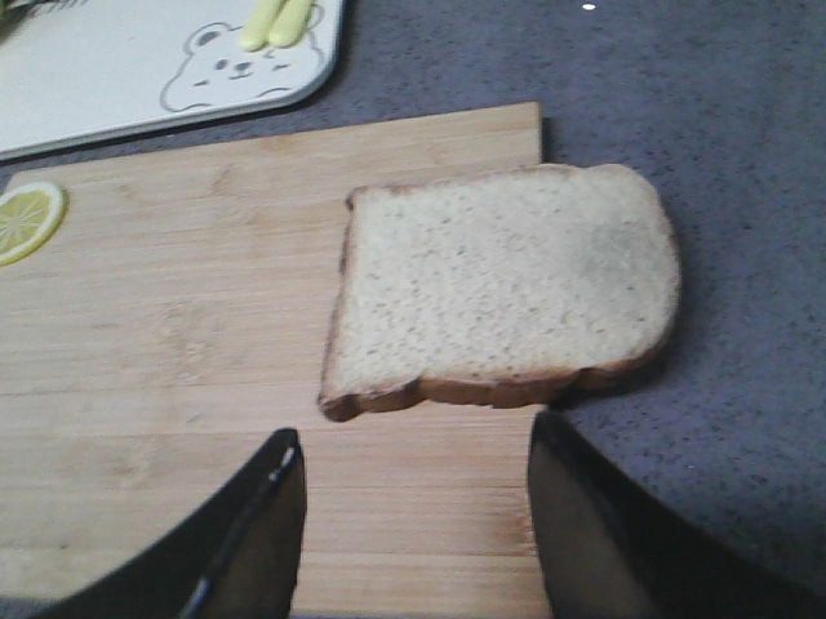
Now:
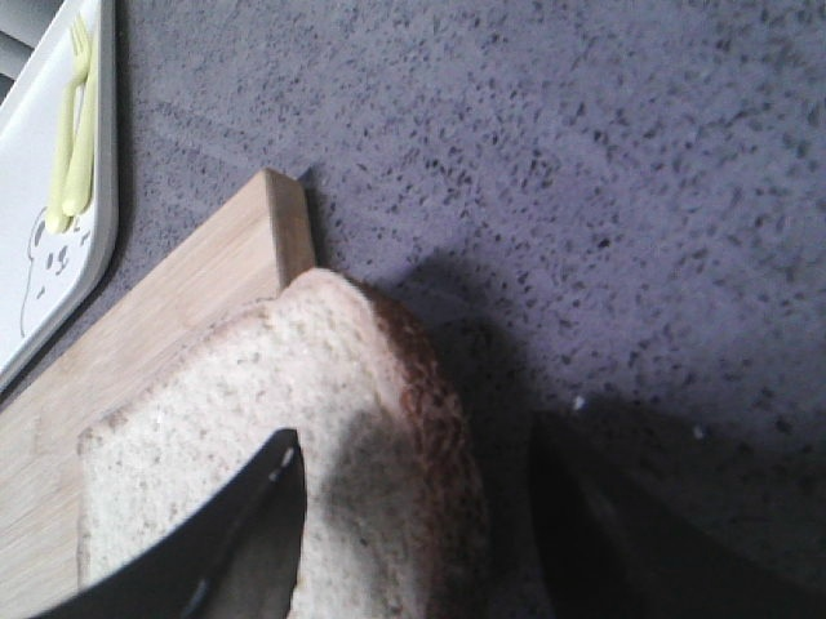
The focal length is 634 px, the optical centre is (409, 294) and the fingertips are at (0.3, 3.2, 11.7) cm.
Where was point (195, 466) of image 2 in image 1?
[489, 231]
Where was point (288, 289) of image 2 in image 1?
[594, 167]
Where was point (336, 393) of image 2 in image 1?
[619, 224]
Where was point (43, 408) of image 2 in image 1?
[232, 165]
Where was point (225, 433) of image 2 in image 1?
[522, 222]
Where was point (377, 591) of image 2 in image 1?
[633, 310]
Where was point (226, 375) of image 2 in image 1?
[527, 194]
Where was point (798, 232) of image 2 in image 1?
out of view
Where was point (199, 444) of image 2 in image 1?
[495, 221]
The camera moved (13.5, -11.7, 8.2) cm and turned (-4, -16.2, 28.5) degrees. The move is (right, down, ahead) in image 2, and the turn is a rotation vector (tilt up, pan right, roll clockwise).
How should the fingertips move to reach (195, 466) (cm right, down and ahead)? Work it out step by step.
Match in image 1: (489, 231)
Lens distortion: small
Corrected for the turn = (489, 231) rotated by (4, 16.2, -28.5) degrees = (621, 102)
Parallax in x = 621 - 195 = 426 px
Pixels from centre = 621 - 409 = 212 px
Depth = (focal length * move right - pixels from centre * move ahead) / parallax = (634 * 13.5 - 212 * 8.2) / 426 = (8559 - 1738.4) / 426 = 6820.6 / 426 = 16.0 cm
Right of the camera = (x - centre x) * depth / focal length = (195 - 409) * 16.0 / 634 = -5.4 cm
Down from the camera = (y - centre y) * depth / focal length = (466 - 294) * 16.0 / 634 = 4.3 cm
Offset = (right, down, depth) - fingertips = (-5.4, 4.3, 16.0) - (0.3, 3.2, 11.7) = (-5.7, 1.1, 4.3) cm
Between the fingers? no
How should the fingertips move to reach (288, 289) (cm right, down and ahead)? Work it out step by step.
Match in image 1: (594, 167)
Lens distortion: small
Corrected for the turn = (594, 167) rotated by (4, 16.2, -28.5) degrees = (698, -28)
Parallax in x = 698 - 288 = 410 px
Pixels from centre = 698 - 409 = 289 px
Depth = (focal length * move right - pixels from centre * move ahead) / parallax = (634 * 13.5 - 289 * 8.2) / 410 = (8559 - 2369.8) / 410 = 6189.2 / 410 = 15.1 cm
Right of the camera = (x - centre x) * depth / focal length = (288 - 409) * 15.1 / 634 = -2.9 cm
Down from the camera = (y - centre y) * depth / focal length = (289 - 294) * 15.1 / 634 = -0.1 cm
Offset = (right, down, depth) - fingertips = (-2.9, -0.1, 15.1) - (0.3, 3.2, 11.7) = (-3.2, -3.3, 3.4) cm
Between the fingers? no
